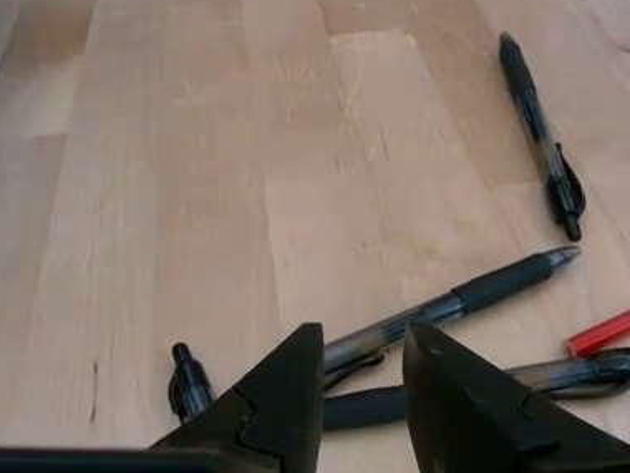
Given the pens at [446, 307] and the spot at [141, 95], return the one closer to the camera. pens at [446, 307]
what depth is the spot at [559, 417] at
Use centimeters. 6.6
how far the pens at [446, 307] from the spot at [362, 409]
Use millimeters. 48
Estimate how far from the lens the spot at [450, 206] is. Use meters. 0.227
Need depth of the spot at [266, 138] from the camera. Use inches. 10.1
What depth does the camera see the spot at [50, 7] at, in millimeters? 342
